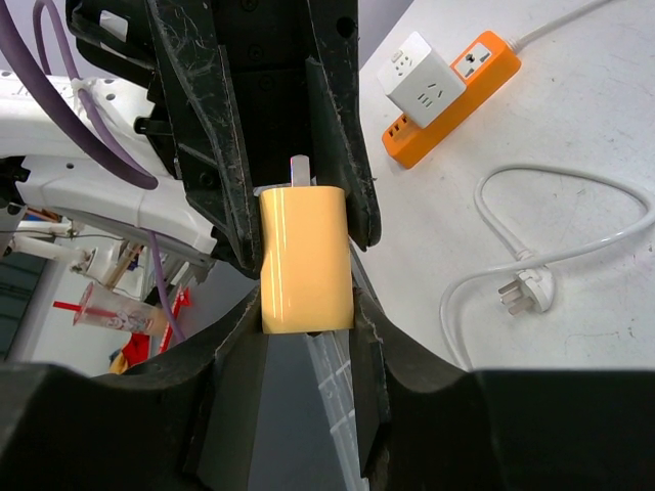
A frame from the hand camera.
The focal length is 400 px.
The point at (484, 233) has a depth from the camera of 36 centimeters.
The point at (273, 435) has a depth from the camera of 48 centimeters.
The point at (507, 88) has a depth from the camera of 41 centimeters.
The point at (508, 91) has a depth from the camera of 40 centimeters.
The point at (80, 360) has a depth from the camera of 248 centimeters.
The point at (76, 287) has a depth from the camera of 250 centimeters.
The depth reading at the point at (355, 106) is 14 centimeters.
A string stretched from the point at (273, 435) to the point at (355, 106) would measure 45 centimeters.
